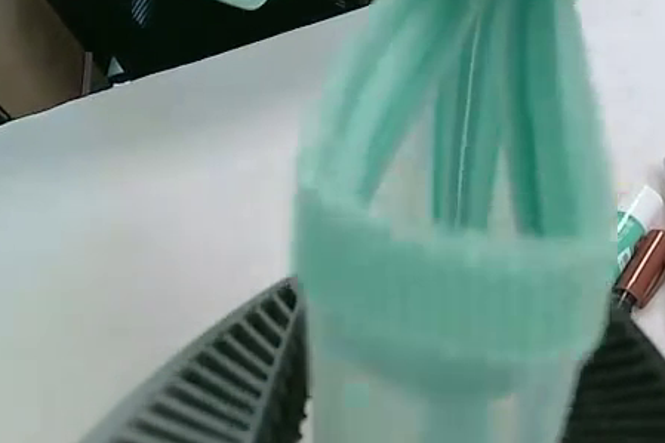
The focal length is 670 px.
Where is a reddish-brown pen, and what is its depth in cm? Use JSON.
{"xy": [640, 280], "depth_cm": 27.2}
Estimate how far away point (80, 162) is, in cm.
39.1
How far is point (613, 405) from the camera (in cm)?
8.7
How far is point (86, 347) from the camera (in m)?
0.31
